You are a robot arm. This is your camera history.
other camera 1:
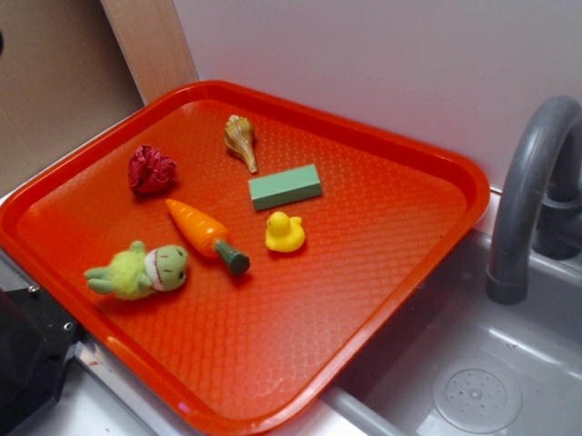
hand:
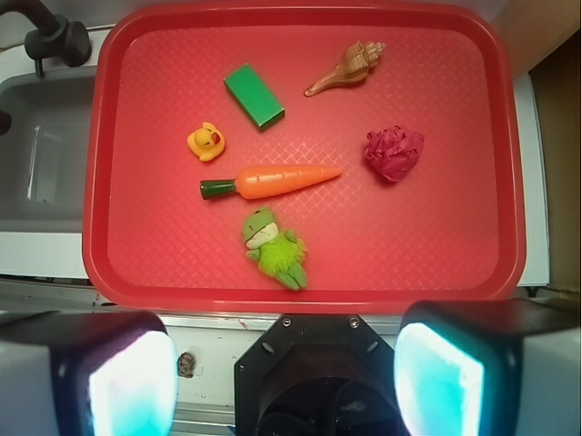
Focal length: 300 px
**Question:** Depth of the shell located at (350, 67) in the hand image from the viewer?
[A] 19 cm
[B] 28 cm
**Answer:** [B] 28 cm

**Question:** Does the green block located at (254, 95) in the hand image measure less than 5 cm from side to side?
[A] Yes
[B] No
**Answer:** [A] Yes

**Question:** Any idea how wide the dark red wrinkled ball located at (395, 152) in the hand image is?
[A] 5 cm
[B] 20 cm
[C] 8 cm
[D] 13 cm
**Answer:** [A] 5 cm

